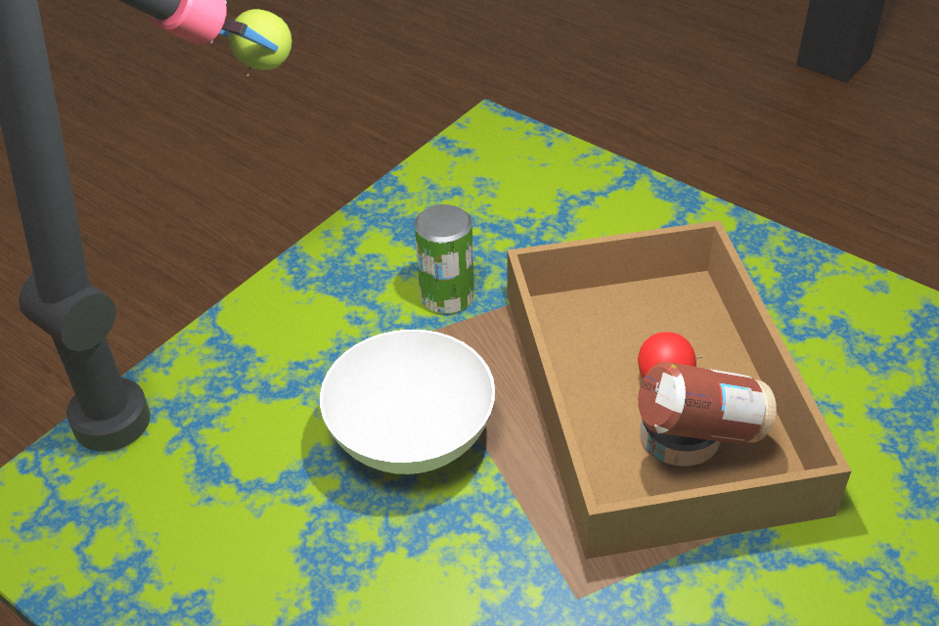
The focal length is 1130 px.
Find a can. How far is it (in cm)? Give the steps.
Location: (445, 258)
Edges: (442, 204), (446, 313)
Size in the image = √((446 - 442)² + (313 - 204)²) = 109 px
Real size ≈ 13.2 cm
Depth = focal length · real size / size in the image = 1130 · 13.2 / 109 = 136.8 cm
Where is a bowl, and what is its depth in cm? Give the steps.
Location: (407, 400)
Edges: (320, 402), (493, 402)
Size in the image = 493 - 320 = 173 px
Real size ≈ 18.3 cm
Depth = focal length · real size / size in the image = 1130 · 18.3 / 173 = 119.5 cm
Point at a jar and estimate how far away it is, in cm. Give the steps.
Location: (705, 404)
Edges: (639, 394), (775, 412)
Size in the image = √((775 - 639)² + (412 - 394)²) = 137 px
Real size ≈ 14.0 cm
Depth = focal length · real size / size in the image = 1130 · 14.0 / 137 = 115.5 cm
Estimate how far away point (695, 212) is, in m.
1.481
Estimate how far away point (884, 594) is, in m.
1.078
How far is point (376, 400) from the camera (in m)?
1.251
